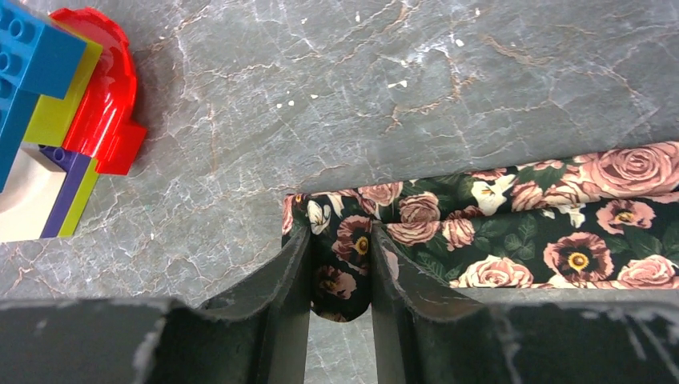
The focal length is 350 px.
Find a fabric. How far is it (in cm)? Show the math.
Pixel: (564, 223)
Edge pixels: (478, 171), (490, 287)
Size in pixels = √((490 - 478)² + (287 - 171)²) = 117 px
True size ≈ 5.0 cm
Depth = focal length × true size / size in pixels = 350 × 5.0 / 117 = 15.0 cm
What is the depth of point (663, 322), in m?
0.03
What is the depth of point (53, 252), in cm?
24.1
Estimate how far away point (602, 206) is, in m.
0.14
